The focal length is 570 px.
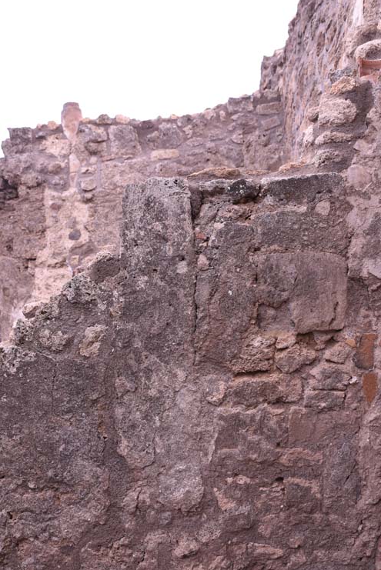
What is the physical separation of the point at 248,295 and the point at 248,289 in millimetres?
21

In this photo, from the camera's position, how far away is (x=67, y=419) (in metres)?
2.18

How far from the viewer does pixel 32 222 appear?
4900mm

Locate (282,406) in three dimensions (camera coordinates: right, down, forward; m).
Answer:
(0.37, 0.49, 2.26)

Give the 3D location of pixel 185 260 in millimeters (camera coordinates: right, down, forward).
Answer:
(-19, -95, 2236)

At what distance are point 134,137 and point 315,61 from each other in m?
1.73

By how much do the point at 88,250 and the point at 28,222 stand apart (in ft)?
1.89

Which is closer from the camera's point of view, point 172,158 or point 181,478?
point 181,478

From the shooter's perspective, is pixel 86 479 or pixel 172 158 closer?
pixel 86 479

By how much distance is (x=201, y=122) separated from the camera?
489cm

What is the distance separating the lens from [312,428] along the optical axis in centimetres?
225

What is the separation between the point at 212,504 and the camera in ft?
7.29

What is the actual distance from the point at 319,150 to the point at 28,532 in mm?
1907

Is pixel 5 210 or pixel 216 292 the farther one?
pixel 5 210

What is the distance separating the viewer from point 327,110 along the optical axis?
7.70 ft

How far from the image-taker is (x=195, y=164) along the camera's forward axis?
488 centimetres

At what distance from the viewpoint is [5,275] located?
4.90m

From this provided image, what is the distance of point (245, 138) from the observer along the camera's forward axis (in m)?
4.86

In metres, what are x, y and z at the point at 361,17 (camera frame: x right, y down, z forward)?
(0.78, -1.21, 2.71)

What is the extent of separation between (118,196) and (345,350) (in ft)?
10.0

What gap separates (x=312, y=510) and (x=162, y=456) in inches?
25.4
